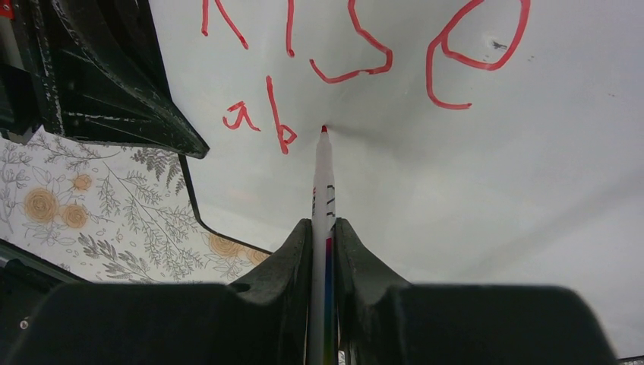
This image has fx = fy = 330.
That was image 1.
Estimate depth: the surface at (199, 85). 18.4cm
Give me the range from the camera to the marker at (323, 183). 14.9cm
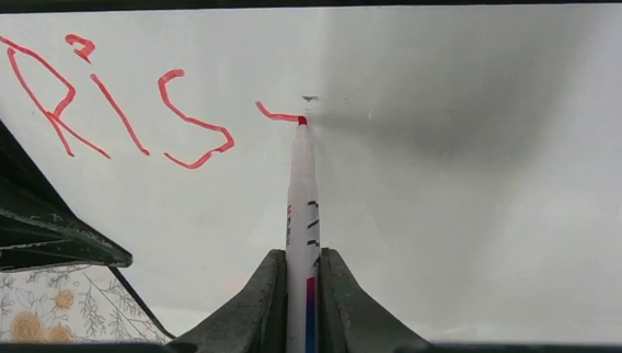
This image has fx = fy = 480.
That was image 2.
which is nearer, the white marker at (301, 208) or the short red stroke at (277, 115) the white marker
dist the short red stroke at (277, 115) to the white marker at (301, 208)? 5.8cm
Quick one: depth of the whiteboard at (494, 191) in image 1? 18.0cm
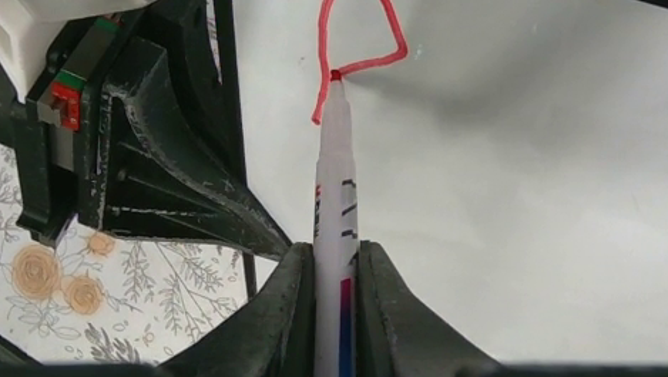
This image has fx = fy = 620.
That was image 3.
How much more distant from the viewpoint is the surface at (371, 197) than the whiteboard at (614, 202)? 4.1cm
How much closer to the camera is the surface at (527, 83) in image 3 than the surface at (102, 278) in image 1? 21.4cm
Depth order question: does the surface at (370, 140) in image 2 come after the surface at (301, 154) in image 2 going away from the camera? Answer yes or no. yes
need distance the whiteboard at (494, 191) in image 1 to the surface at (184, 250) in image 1 31.3cm
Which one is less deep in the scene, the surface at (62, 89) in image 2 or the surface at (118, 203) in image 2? the surface at (62, 89) in image 2
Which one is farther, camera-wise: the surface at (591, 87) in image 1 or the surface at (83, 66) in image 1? the surface at (83, 66) in image 1
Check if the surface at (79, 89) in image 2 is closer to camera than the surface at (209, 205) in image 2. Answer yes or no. yes
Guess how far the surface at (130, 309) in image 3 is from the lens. 42.5cm
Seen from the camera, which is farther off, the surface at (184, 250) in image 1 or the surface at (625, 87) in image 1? the surface at (184, 250) in image 1
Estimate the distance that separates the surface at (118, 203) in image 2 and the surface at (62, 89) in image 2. 7.5cm
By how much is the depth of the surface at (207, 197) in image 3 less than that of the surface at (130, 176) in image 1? 11.7cm
